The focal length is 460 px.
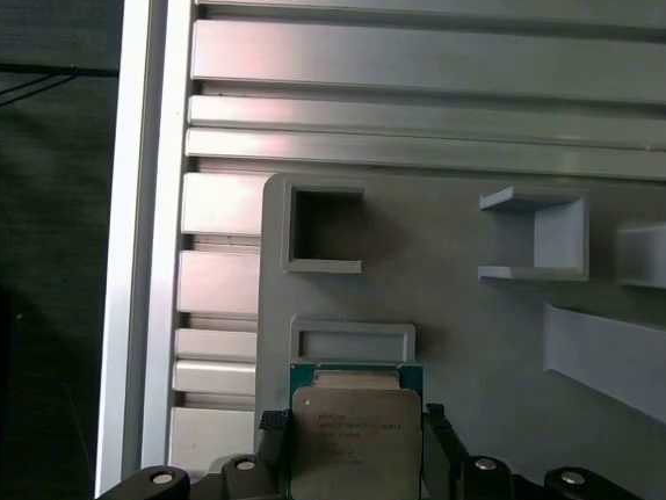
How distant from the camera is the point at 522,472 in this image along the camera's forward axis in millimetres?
227

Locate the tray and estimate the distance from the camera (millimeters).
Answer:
[469, 332], 227 millimeters

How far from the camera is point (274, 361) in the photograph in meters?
0.225

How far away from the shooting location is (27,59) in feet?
3.610

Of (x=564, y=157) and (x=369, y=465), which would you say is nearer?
(x=369, y=465)

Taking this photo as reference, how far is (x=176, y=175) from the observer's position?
0.234m

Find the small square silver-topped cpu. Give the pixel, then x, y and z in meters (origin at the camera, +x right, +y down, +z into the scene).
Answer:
[355, 449], at (0.007, 0.065, 0.150)

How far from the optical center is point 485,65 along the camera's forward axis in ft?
0.773

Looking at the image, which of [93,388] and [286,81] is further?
[93,388]

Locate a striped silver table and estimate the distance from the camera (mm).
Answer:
(422, 65), 235 mm

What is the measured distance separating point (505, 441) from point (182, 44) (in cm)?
25.8

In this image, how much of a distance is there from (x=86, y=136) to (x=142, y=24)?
1.006 m

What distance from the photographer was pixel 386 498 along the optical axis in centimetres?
15.0

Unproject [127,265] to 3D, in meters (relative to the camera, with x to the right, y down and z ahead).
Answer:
(-0.105, 0.008, 0.233)

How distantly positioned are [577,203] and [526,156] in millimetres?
52

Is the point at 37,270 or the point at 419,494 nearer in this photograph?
the point at 419,494

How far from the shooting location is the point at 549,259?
0.700 feet

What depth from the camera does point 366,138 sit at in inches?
9.25

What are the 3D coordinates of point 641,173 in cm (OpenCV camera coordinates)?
(15.8, -3.9, 23.5)

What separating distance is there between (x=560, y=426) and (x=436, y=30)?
20.9 centimetres
